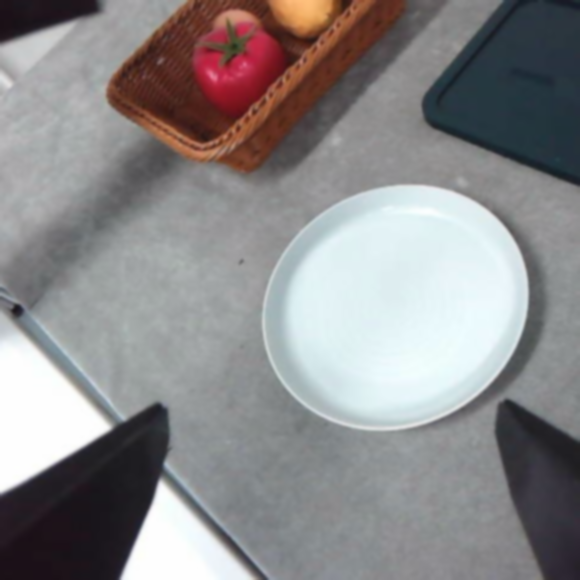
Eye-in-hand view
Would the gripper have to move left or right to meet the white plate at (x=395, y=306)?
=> right
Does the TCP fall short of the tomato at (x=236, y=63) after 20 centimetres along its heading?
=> yep
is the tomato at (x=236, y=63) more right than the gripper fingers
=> nope
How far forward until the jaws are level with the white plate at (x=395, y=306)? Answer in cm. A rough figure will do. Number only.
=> 25
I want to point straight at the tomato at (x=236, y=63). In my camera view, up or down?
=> up
